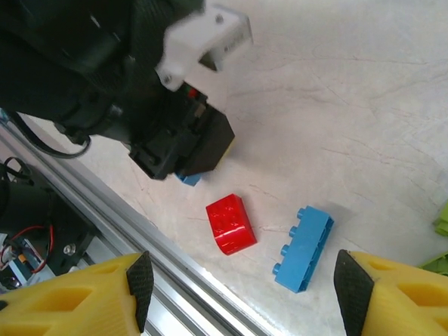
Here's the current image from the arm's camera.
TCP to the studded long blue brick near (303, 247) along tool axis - 10 cm
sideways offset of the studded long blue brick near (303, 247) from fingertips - Right by 5 cm
